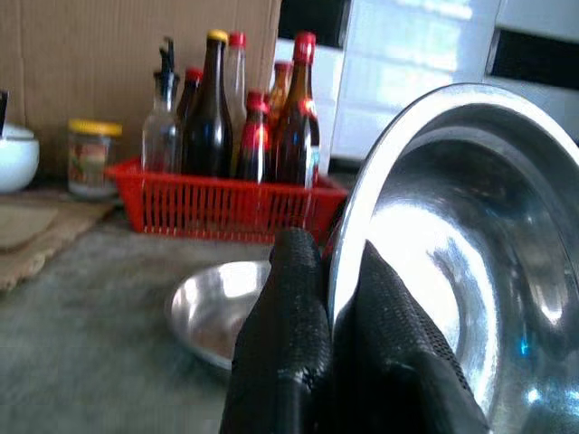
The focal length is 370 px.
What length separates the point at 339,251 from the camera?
0.230 ft

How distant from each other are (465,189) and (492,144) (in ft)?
0.07

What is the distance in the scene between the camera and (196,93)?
0.52 meters

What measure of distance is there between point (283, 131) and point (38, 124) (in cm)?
44.0

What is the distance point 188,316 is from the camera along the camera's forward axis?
267 mm

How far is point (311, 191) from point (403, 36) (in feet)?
1.44

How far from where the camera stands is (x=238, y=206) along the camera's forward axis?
0.48 m

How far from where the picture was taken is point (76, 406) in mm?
195

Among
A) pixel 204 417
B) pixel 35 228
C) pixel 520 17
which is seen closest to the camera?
pixel 204 417

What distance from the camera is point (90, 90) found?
2.055 ft

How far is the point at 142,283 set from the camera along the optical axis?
1.140 ft

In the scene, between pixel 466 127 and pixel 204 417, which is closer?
pixel 466 127

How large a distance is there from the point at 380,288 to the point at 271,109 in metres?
0.50

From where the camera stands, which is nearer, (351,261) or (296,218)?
(351,261)

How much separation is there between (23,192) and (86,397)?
493 mm

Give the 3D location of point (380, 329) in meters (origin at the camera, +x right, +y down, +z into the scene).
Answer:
(0.015, 0.020, 0.060)

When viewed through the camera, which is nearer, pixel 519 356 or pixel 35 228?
pixel 519 356

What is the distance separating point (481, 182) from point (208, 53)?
0.44 metres

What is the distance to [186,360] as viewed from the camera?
244mm

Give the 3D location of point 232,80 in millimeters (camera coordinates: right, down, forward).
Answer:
(-84, -190, 537)

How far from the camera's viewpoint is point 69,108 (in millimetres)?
628

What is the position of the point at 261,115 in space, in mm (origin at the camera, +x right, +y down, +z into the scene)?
(-37, -129, 496)

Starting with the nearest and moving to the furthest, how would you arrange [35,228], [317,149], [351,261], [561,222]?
[351,261]
[561,222]
[35,228]
[317,149]
